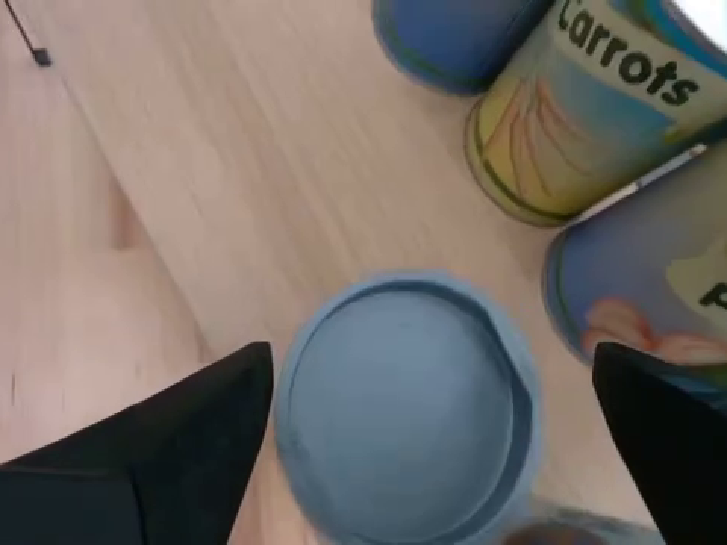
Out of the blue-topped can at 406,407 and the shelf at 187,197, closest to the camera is the blue-topped can.
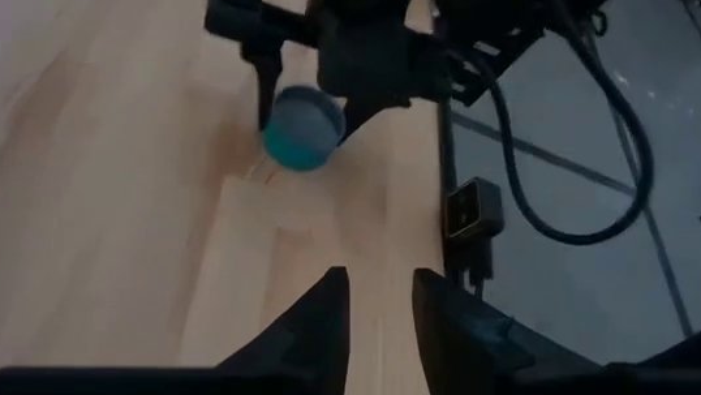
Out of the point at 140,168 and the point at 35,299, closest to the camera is the point at 35,299.
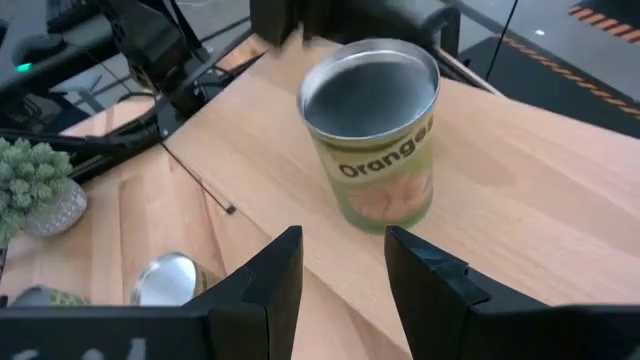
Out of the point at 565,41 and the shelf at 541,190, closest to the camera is the shelf at 541,190.
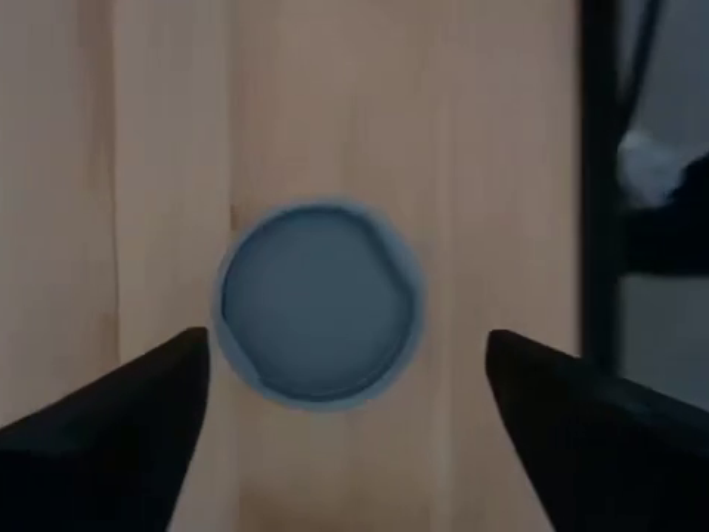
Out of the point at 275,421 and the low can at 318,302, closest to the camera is the low can at 318,302.
